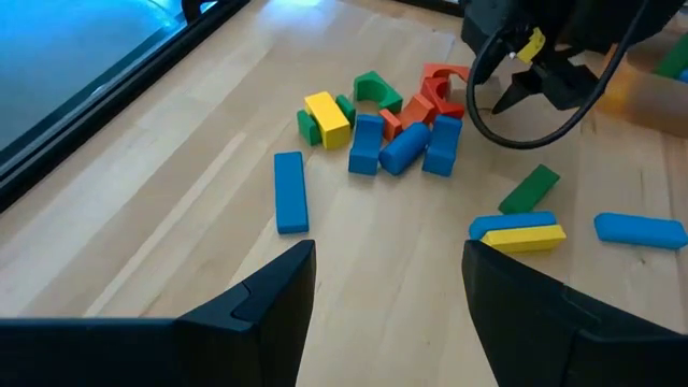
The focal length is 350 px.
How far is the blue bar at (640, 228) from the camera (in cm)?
35.0
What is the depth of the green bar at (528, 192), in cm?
35.0
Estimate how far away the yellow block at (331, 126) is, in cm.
41.1
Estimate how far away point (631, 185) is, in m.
0.380
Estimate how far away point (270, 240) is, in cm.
33.0
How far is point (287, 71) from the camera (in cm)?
47.0
